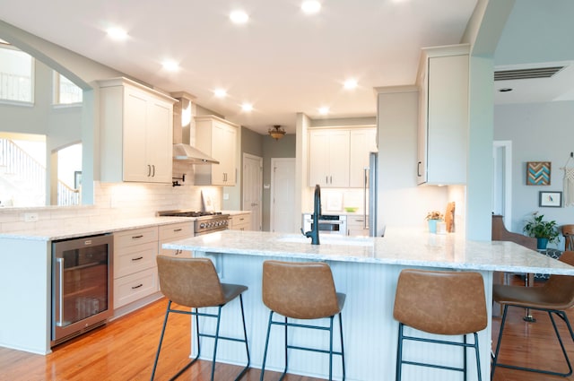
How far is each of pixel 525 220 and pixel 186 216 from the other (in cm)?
504

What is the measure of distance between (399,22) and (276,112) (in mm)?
3491

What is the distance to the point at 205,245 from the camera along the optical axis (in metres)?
2.35

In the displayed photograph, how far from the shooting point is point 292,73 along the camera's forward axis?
423 centimetres

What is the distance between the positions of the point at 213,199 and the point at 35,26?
3.61 metres

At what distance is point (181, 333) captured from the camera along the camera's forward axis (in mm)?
3088

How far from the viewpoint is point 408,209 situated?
14.3 ft

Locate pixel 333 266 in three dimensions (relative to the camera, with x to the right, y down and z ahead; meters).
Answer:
(0.31, 0.51, 2.37)

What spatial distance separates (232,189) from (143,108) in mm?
3173

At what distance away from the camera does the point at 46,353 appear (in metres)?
2.70

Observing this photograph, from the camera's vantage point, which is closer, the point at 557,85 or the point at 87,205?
the point at 87,205

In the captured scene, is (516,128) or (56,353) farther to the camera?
(516,128)

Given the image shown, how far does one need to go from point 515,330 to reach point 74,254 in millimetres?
3989

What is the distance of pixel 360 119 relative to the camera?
6547 mm

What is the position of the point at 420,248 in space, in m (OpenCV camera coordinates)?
(0.90, 0.39, 2.37)

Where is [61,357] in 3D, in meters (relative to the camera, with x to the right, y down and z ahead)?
(-1.71, 1.26, 2.65)

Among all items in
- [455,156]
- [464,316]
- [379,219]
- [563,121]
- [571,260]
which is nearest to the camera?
[464,316]

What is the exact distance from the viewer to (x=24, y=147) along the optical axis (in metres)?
7.93

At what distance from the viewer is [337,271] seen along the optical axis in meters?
2.35

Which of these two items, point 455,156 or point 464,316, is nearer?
point 464,316

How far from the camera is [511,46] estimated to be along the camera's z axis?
3.32 metres

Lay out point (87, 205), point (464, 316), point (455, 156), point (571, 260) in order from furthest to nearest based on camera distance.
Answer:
1. point (87, 205)
2. point (455, 156)
3. point (571, 260)
4. point (464, 316)

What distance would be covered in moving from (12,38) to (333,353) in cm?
369
